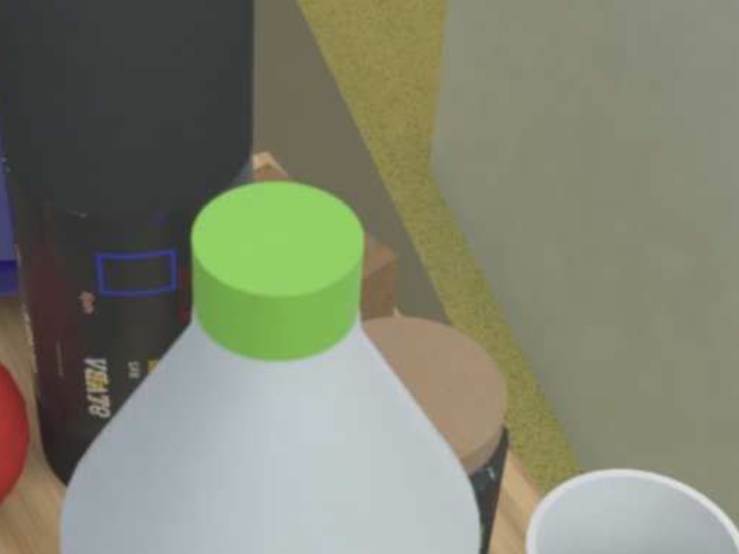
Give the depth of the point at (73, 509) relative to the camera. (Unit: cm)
approximately 31.0 cm
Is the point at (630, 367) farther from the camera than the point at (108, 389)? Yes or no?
yes
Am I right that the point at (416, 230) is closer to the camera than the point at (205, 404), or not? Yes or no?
no
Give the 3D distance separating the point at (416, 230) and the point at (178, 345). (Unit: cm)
approximately 145.7 cm
